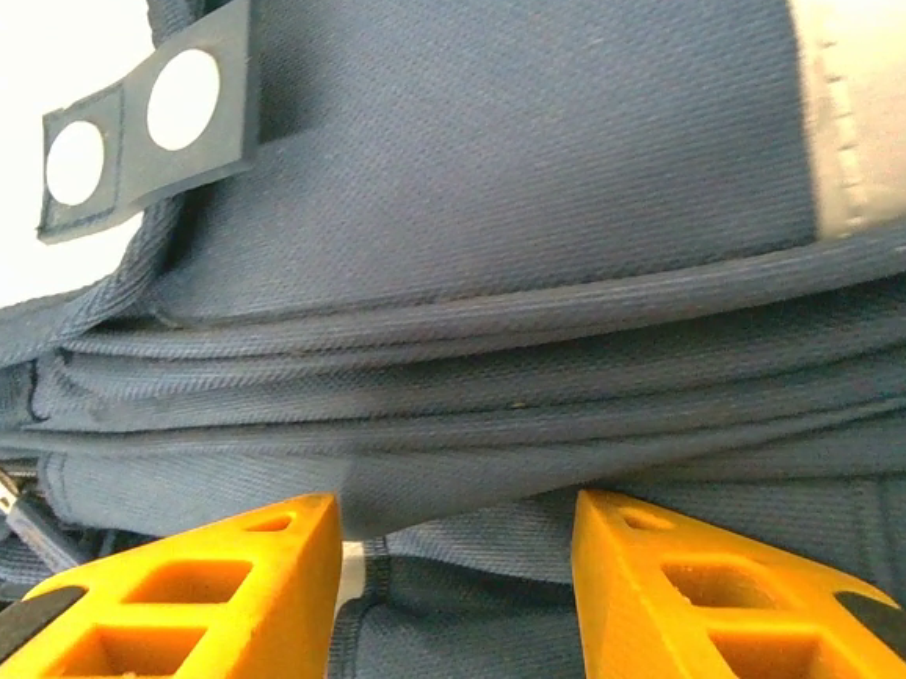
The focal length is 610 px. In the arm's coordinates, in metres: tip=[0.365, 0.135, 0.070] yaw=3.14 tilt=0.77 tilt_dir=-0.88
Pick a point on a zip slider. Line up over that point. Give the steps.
Zip slider: pixel (28, 521)
Spot straight below the gripper: (479, 529)
Offset right in the image ≈ -0.111 m
Offset up in the image ≈ -0.009 m
Image right, in the arm's axes = (cos(yaw), sin(yaw)) = (cos(3.14), sin(3.14)) = (-1.000, 0.002)
Image up, in the arm's axes = (-sin(yaw), cos(yaw)) = (-0.002, -1.000)
Move = offset right × image right + offset up × image up = -0.111 × (-1.000, 0.002) + (-0.009) × (-0.002, -1.000) = (0.111, 0.009) m
New position = tip + move = (0.365, 0.135) + (0.111, 0.009) = (0.476, 0.144) m
Length of the move = √(0.111² + 0.009²) = 0.111 m
Already lined up (within 0.02 m)? 0.111 ≥ 0.02, so no
